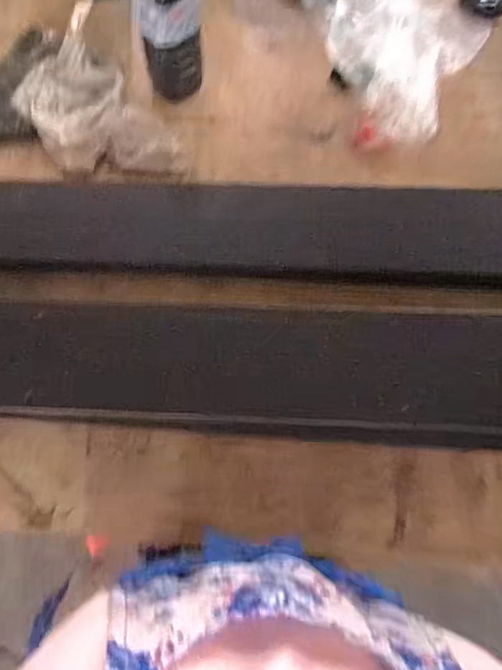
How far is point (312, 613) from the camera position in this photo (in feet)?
0.861

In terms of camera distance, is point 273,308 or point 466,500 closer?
point 466,500

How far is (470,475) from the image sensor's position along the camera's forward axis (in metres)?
0.494

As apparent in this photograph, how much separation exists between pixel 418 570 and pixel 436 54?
0.504 metres

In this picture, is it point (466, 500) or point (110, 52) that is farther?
point (110, 52)

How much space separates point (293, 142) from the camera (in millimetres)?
562

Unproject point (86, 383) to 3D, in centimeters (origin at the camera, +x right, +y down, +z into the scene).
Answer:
(-16.2, 4.4, 48.4)

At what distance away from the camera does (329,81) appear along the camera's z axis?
57.7 centimetres

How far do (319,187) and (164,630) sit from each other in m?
0.431

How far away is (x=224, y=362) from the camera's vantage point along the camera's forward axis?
0.534m

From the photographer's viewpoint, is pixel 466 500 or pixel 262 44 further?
pixel 262 44

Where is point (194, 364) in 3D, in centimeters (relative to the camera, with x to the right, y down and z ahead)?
(-6.0, 2.7, 52.3)

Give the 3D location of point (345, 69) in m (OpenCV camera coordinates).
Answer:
(0.106, -0.298, 0.526)

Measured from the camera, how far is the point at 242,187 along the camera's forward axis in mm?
539

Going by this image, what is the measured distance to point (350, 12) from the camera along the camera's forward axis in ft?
1.754

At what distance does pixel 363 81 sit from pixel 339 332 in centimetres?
27.7

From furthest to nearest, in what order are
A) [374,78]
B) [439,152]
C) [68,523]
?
[439,152]
[374,78]
[68,523]

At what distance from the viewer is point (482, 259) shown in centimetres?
54.5

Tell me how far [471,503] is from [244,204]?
35.2cm

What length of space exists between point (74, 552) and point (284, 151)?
18.15 inches

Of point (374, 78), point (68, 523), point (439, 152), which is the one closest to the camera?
point (68, 523)

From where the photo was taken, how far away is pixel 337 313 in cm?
56.8

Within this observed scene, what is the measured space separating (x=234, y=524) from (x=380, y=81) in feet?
1.538
